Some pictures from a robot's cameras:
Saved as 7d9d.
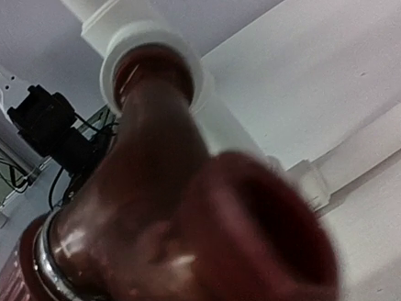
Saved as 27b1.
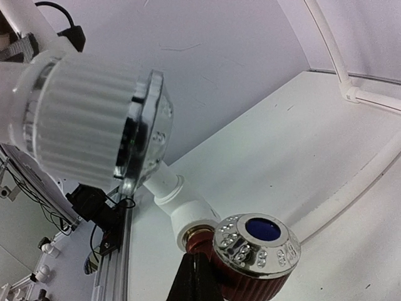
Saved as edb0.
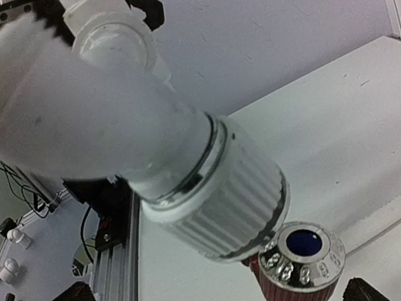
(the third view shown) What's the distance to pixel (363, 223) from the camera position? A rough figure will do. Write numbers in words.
Twenty-nine centimetres

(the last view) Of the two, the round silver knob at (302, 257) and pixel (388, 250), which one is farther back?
Pixel (388, 250)

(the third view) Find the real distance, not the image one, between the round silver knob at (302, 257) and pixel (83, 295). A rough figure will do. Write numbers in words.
Eight centimetres

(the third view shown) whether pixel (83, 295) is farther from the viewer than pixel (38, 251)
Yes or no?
No

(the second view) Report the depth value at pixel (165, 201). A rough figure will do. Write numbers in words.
Eighteen centimetres

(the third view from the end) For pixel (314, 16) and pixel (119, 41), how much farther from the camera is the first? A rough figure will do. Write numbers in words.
Thirty centimetres

